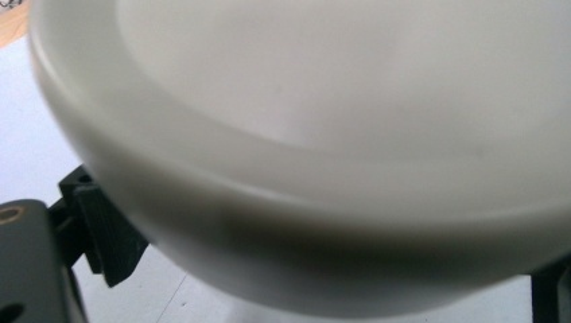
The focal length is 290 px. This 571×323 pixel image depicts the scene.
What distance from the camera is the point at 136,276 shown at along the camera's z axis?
0.597ft

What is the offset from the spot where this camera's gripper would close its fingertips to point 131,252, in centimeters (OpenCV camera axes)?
(-4.6, 2.9, -3.1)

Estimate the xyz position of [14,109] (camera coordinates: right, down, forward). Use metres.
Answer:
(-0.239, -0.046, 0.255)

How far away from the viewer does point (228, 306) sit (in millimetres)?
174

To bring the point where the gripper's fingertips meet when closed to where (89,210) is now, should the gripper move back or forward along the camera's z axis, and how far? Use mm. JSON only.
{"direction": "back", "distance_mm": 39}

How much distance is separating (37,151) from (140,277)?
144 mm

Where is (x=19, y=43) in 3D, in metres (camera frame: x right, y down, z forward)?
(-0.277, -0.123, 0.302)

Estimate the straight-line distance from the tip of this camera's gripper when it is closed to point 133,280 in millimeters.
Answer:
146

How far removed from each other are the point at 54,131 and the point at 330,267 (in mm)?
275

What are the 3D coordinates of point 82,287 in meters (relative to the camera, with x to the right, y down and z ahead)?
(-0.124, 0.077, 0.177)

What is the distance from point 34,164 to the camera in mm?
224

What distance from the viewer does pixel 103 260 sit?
0.073 m

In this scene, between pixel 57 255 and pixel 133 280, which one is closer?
pixel 57 255

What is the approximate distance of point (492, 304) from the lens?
180 mm

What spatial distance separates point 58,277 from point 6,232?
2.2 cm

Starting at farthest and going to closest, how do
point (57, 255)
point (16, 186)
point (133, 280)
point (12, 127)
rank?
point (12, 127)
point (16, 186)
point (133, 280)
point (57, 255)

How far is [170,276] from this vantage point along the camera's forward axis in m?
0.182

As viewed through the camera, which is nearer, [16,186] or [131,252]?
[131,252]

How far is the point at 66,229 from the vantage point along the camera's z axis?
0.069 metres

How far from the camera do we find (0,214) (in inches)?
2.63

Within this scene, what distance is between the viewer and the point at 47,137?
0.239 meters

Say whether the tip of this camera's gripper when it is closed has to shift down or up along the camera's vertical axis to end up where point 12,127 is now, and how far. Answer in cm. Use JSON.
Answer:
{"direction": "up", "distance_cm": 2.5}

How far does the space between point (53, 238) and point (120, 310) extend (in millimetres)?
140

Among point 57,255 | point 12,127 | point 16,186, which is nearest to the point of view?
point 57,255

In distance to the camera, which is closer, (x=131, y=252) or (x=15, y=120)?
(x=131, y=252)

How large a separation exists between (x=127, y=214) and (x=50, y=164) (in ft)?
0.672

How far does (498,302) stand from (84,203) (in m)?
0.227
